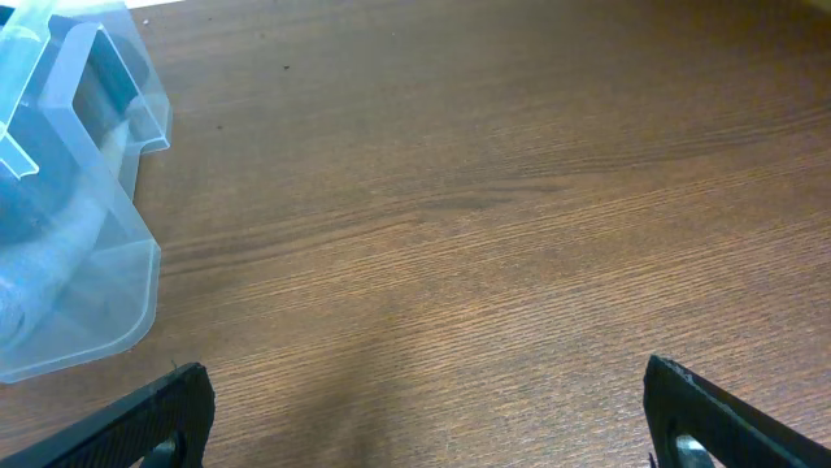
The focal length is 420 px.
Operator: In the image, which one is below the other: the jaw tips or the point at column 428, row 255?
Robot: the jaw tips
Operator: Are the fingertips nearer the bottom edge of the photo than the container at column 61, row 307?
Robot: yep
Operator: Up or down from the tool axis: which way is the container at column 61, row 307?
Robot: down
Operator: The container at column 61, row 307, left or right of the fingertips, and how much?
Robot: 19.5 centimeters left
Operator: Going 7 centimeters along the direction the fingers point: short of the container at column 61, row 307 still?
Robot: yep
